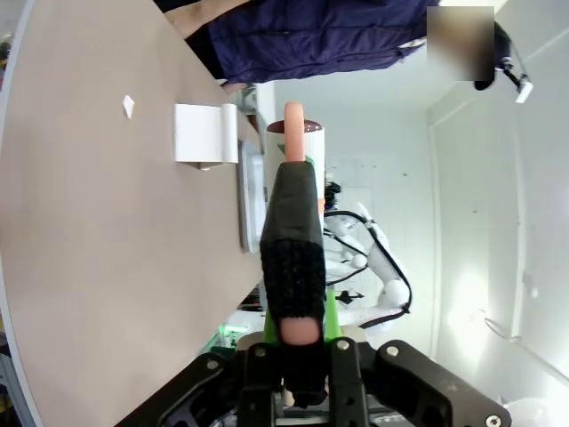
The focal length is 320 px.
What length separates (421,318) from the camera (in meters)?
4.12

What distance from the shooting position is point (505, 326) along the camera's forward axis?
230.3 cm

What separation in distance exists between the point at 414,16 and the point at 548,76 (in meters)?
1.77

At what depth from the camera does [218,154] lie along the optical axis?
550 mm

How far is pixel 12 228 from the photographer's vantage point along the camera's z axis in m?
0.18

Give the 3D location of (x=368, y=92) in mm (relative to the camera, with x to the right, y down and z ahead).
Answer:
(982, -1744, 3717)

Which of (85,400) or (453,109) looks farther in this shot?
(453,109)

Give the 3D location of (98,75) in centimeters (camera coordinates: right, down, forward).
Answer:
(-21.7, -17.5, 28.8)

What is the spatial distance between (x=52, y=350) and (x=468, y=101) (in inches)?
144.05

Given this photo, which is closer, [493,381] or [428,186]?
[493,381]

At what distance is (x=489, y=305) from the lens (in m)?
2.63

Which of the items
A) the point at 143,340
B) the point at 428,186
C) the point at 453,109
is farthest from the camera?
the point at 428,186

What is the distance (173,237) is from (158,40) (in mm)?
325

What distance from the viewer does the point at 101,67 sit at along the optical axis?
291 mm

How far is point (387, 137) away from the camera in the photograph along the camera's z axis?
13.471ft

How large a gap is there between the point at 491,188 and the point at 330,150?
2200 mm

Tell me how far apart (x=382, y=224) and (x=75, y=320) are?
4.17 m

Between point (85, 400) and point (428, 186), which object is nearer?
point (85, 400)

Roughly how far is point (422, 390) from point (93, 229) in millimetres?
332

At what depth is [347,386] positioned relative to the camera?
8.8 centimetres

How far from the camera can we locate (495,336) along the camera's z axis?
244.6cm

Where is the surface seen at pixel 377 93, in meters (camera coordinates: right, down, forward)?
(1.100, -1.732, 3.727)

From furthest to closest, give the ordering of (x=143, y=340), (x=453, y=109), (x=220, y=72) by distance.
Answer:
(x=453, y=109) > (x=220, y=72) > (x=143, y=340)
